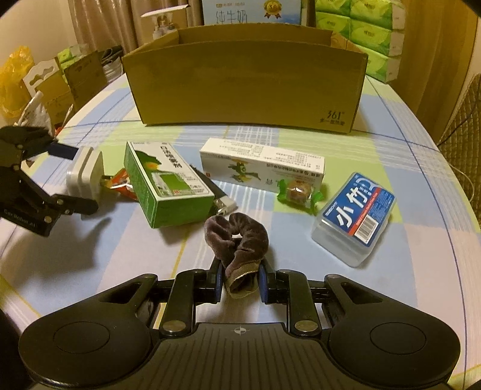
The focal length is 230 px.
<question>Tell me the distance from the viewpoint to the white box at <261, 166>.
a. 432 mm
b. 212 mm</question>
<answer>b. 212 mm</answer>
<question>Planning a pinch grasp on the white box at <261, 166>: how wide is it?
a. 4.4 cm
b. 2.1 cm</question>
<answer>a. 4.4 cm</answer>
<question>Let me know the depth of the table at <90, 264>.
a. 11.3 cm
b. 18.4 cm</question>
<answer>b. 18.4 cm</answer>
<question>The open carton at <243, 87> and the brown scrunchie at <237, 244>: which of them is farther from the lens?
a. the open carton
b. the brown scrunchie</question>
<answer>a. the open carton</answer>
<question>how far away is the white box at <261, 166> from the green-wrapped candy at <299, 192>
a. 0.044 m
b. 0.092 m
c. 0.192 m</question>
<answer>a. 0.044 m</answer>
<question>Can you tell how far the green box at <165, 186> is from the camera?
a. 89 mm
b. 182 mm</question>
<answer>b. 182 mm</answer>
